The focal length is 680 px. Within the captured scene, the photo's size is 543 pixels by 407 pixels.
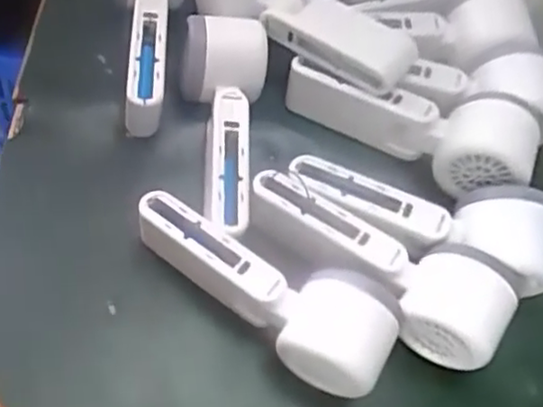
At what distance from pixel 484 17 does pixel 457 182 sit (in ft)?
0.433

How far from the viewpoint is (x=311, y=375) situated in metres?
0.393

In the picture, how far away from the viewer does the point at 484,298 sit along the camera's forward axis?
39.9 centimetres

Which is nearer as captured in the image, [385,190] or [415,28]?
[385,190]

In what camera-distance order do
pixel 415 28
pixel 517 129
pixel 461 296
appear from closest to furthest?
pixel 461 296
pixel 517 129
pixel 415 28

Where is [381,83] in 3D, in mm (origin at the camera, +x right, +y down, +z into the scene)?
(68, -77, 460)

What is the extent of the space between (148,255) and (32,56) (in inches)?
7.12

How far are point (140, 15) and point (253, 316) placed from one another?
0.214 meters

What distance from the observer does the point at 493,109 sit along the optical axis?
1.510ft

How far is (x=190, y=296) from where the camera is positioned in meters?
0.420

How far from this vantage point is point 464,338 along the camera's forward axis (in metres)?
0.401

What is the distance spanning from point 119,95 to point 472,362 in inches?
11.51

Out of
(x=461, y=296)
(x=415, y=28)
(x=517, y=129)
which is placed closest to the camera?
(x=461, y=296)

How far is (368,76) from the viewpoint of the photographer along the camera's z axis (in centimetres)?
46.0

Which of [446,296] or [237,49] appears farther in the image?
[237,49]

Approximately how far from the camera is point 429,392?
418 mm

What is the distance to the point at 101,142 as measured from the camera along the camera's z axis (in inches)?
17.98

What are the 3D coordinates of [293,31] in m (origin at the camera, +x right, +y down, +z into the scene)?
(0.012, -0.115, 0.471)

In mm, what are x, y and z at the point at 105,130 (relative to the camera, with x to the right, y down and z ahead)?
(-116, -51, 467)

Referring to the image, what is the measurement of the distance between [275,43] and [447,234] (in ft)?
0.560

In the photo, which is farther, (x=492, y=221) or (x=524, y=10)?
(x=524, y=10)

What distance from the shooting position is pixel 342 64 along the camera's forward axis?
1.560 ft

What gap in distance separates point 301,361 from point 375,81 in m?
0.190
